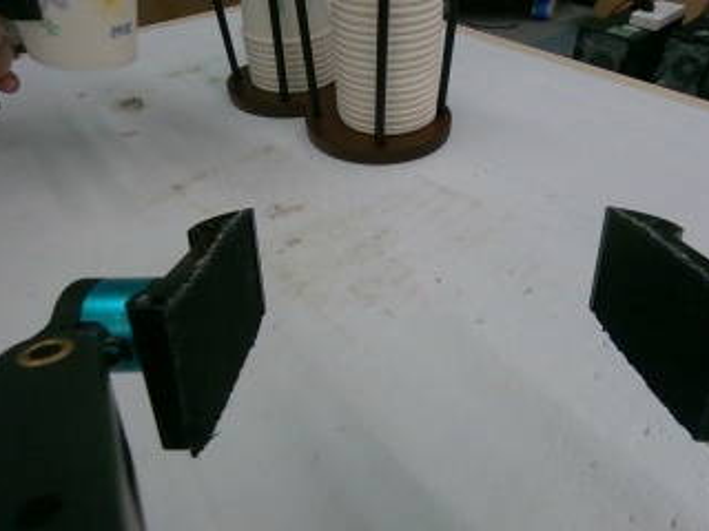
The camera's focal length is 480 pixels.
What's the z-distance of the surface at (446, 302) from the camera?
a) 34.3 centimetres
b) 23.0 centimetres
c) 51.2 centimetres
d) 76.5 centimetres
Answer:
b
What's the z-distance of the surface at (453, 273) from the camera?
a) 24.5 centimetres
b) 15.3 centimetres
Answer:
a
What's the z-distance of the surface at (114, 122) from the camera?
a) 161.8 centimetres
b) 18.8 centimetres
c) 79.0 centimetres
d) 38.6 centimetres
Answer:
d
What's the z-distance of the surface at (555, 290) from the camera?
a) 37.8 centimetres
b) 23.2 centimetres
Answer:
b
